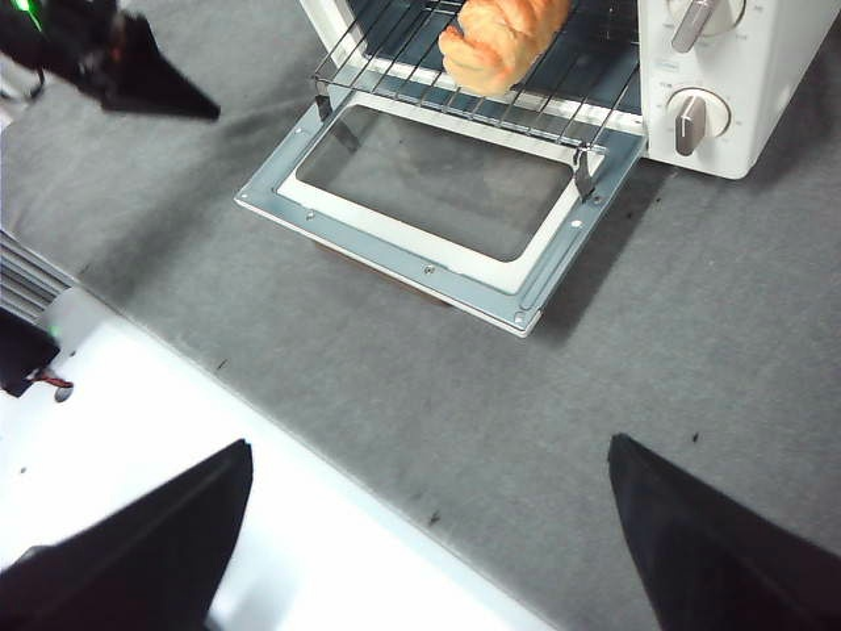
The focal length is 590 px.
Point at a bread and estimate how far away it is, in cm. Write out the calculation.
Location: (503, 33)
Opposite edges: (440, 47), (547, 47)
Apparent span = 547 - 440 = 107 px
Actual span: about 7.1 cm
Distance from the camera = focal length * actual span / apparent span = 590 * 7.1 / 107 = 39.1 cm
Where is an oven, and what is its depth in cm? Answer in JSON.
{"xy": [468, 196], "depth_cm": 48.3}
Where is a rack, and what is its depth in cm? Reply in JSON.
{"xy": [582, 82], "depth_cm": 44.8}
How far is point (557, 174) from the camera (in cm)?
46.3
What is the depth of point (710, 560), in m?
0.085
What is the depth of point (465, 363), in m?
0.413
